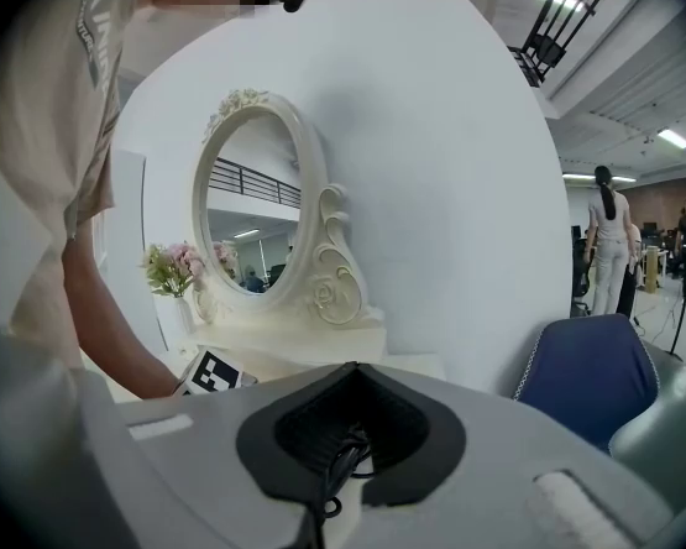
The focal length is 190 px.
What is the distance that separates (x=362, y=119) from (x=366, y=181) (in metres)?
0.166

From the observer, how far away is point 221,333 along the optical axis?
1.755ft

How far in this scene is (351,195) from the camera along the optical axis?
0.421 metres

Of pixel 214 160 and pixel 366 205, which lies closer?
pixel 366 205

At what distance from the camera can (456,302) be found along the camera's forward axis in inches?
15.05

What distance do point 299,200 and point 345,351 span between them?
35.5 centimetres

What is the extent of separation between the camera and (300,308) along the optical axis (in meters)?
0.461

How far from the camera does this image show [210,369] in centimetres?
18.7

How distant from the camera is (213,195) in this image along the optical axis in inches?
22.83

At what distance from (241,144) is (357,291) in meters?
0.597

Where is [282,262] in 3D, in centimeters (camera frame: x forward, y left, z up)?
(50.9, 16.8, 3.2)

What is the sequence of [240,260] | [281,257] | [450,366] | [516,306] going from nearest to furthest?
1. [516,306]
2. [450,366]
3. [281,257]
4. [240,260]

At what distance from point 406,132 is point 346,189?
0.198 metres

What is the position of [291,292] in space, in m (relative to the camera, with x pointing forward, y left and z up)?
(0.453, 0.127, -0.044)

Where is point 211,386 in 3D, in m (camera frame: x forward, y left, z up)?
(0.173, 0.150, -0.126)

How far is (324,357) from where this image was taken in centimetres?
34.3

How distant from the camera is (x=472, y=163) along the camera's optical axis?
1.073 ft

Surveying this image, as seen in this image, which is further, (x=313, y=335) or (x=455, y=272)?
(x=313, y=335)

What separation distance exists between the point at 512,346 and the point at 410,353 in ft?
0.878

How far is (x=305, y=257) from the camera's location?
16.60 inches

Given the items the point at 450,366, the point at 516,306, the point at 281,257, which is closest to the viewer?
the point at 516,306

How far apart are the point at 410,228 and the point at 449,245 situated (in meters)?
0.094
